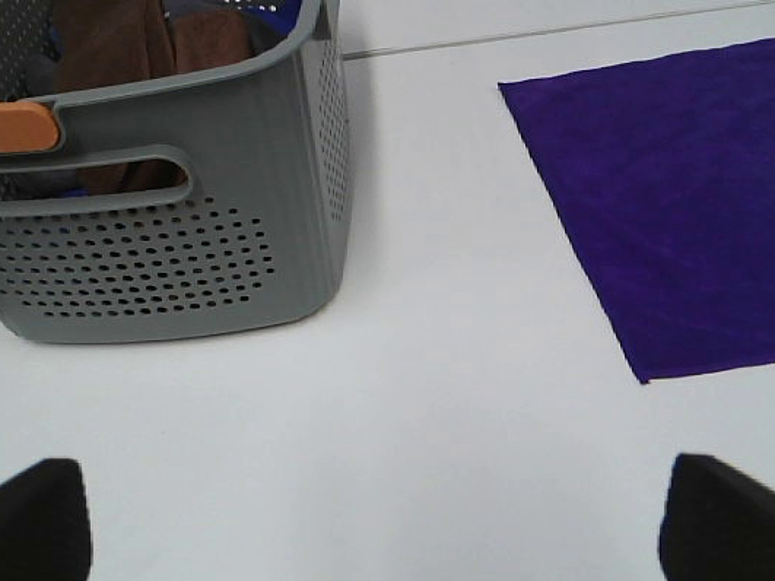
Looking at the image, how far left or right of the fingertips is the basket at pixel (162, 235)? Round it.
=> 11 cm left.
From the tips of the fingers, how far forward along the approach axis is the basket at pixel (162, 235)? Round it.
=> 29 cm.
